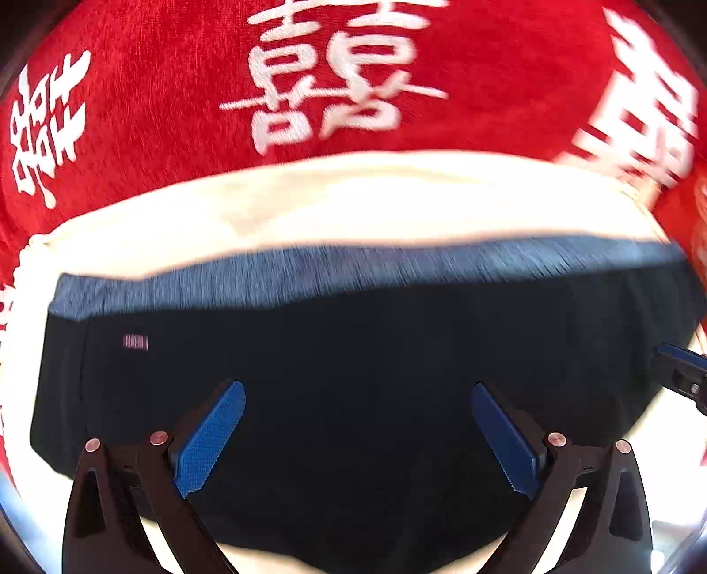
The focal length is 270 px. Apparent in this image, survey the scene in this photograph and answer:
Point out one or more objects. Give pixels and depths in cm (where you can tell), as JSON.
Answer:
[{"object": "small label", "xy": [135, 342], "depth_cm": 15.5}, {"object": "blue-grey waistband", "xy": [354, 269]}, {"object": "cream cloth", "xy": [336, 207], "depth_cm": 20.6}]

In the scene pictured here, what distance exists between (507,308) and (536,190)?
0.141m

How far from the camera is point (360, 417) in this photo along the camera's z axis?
0.464ft

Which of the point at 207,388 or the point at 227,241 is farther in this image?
the point at 227,241

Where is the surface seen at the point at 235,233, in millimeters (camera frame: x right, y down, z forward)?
(-102, -57, 213)

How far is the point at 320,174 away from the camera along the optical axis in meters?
0.204

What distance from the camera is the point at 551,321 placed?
15.6cm

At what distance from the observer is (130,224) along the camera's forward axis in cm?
21.1

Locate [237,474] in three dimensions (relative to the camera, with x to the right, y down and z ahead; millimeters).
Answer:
(-72, 107, 130)

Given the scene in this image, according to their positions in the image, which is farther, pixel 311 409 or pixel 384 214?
pixel 384 214

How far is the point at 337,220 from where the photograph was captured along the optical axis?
0.206 m

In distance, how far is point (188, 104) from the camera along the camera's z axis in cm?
15.3

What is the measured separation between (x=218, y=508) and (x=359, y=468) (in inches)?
3.84

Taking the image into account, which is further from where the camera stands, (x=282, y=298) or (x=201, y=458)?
(x=282, y=298)

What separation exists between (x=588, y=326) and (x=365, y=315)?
0.575 ft

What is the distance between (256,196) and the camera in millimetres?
211

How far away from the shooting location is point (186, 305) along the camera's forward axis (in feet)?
0.568
